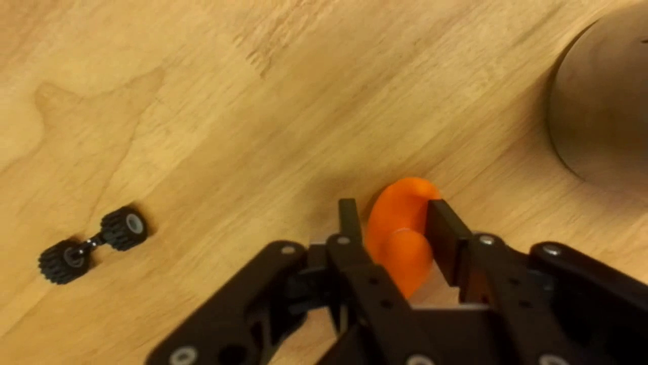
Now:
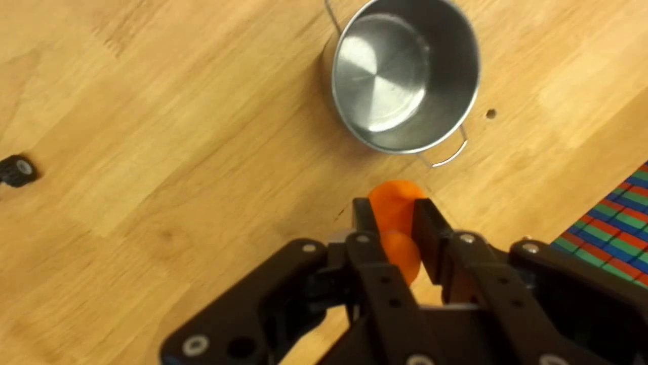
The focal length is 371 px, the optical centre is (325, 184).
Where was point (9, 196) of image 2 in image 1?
[113, 258]
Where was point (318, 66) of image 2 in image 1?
[545, 87]
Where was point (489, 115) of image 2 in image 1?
out of view
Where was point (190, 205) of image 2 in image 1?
hidden
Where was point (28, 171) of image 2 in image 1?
[139, 229]
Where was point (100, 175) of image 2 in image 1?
[225, 235]
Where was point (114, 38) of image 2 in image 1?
[261, 49]
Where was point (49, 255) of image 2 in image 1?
[152, 335]
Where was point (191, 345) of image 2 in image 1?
on the gripper
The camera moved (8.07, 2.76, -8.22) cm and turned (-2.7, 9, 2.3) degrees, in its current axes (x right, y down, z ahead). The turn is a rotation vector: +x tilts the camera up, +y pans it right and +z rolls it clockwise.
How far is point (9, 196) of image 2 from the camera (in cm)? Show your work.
In image 1: (113, 258)
Lens distortion: small
With the camera's turn undone = (113, 258) rotated by (2.7, -9, -2.3) degrees = (33, 258)
Shift in y = 258 - 196 = 62 px
Pixels from centre = 258 - 184 = 74 px
Depth = (focal length * move down - pixels from centre * move ahead) / shift = (371 * 2.76 - 74 * (-8.22)) / 62 = (1023.96 - (-608.28)) / 62 = 1632.24 / 62 = 26.3 cm
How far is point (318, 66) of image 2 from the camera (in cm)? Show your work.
In image 1: (545, 87)
Lens distortion: small
With the camera's turn undone = (545, 87) rotated by (2.7, -9, -2.3) degrees = (471, 69)
Shift in x = 471 - 318 = 153 px
Pixels from centre = 471 - 325 = 146 px
Depth = (focal length * move right - pixels from centre * move ahead) / shift = (371 * 8.07 - 146 * (-8.22)) / 153 = (2993.97 - (-1200.12)) / 153 = 4194.09 / 153 = 27.4 cm
